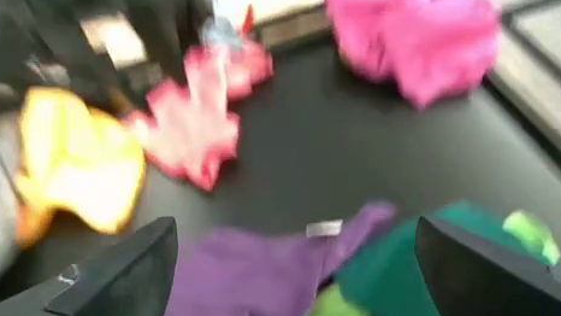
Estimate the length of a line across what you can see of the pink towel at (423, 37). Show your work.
True span ~ 23.0 cm
Endpoints: (329, 13), (494, 56)
Span in the image = sqrt((494 - 329)**2 + (56 - 13)**2) = 171 px
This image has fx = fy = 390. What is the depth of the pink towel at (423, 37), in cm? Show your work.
Distance from the camera = focal length * true span / span in the image = 390 * 23.0 / 171 = 52.5 cm
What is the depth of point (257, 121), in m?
0.532
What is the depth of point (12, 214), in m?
0.426
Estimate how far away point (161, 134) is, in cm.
48.5
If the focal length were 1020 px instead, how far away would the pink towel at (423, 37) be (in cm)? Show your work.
Distance from the camera = focal length * true span / span in the image = 1020 * 23.0 / 171 = 137.2 cm
